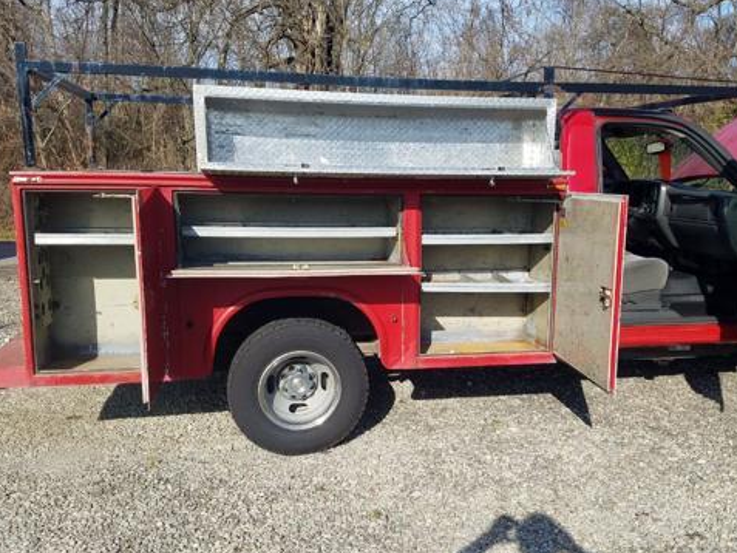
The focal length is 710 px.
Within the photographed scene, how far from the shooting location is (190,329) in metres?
4.10

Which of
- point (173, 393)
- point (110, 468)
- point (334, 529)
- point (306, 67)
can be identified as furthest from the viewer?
point (306, 67)

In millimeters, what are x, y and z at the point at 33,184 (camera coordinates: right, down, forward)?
(-1704, -467, 3722)

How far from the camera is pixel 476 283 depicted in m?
4.51

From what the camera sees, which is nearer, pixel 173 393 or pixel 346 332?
pixel 346 332

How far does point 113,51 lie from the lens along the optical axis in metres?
13.8

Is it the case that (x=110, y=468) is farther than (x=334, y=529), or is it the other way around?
(x=110, y=468)

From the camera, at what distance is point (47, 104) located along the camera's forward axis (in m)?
13.7

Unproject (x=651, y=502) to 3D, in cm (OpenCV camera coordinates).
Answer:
(147, 118, 357)

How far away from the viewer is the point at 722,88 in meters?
5.69

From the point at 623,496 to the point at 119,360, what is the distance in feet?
9.63

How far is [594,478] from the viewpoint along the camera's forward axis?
3.84 metres

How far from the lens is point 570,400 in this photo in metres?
4.97

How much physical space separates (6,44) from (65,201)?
12.2 metres

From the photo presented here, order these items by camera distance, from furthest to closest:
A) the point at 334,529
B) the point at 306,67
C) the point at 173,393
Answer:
the point at 306,67, the point at 173,393, the point at 334,529

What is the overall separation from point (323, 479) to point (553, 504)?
48.9 inches

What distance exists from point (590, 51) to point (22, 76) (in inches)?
551

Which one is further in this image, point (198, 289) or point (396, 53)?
point (396, 53)

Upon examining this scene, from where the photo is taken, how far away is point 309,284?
4.15 metres

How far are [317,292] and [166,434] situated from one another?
1.36m

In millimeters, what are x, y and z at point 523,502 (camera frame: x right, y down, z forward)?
(796, 1167, 3581)

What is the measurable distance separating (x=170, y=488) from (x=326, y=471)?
0.83 meters

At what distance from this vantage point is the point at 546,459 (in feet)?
13.4
